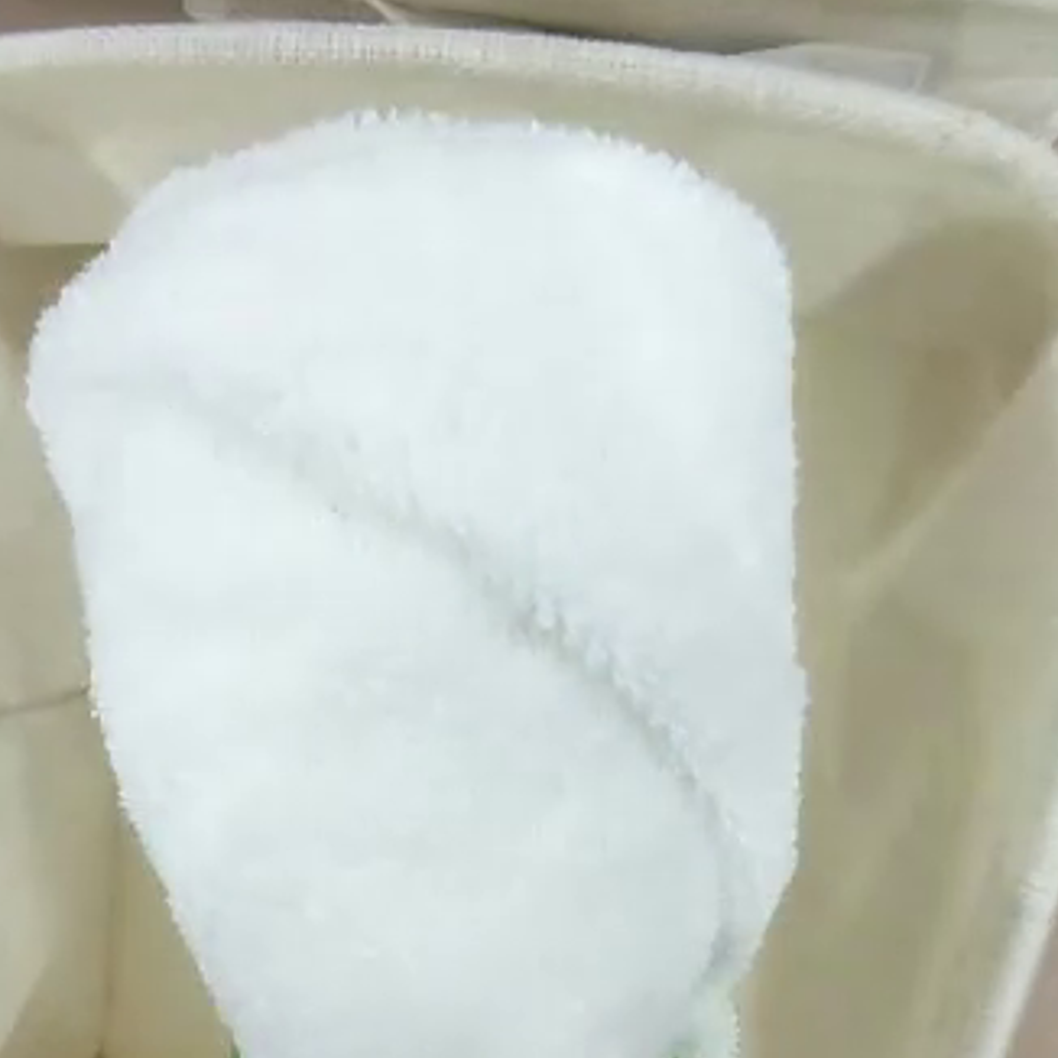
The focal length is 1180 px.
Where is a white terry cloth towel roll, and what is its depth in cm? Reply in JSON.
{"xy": [410, 400], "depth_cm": 8.4}
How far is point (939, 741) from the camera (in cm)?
19.3
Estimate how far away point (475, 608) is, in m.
0.088
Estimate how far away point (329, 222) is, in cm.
8.6
